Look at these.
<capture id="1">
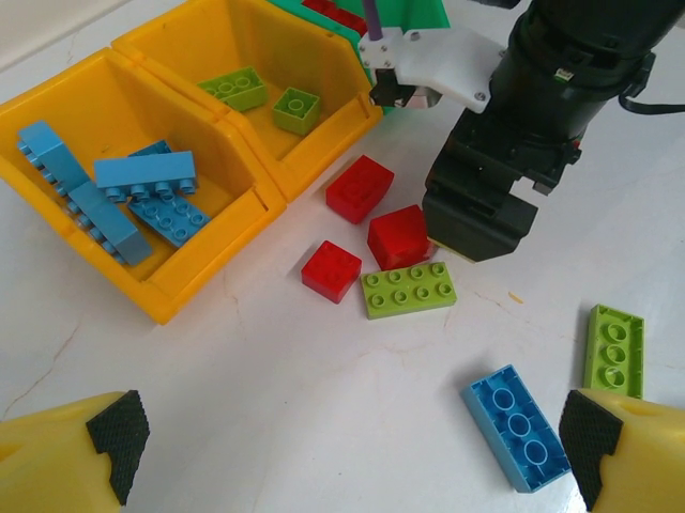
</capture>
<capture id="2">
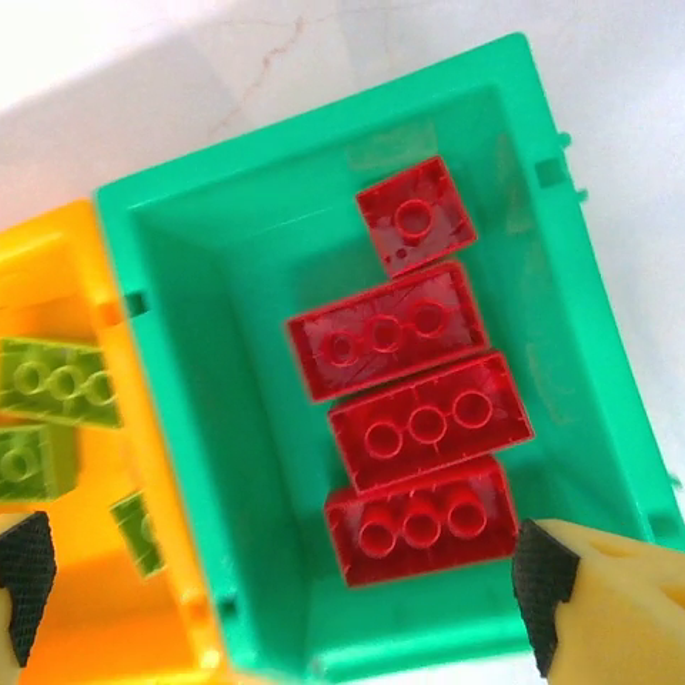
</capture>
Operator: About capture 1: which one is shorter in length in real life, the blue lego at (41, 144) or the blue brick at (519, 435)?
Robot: blue lego
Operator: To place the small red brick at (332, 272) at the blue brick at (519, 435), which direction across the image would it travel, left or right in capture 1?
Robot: right
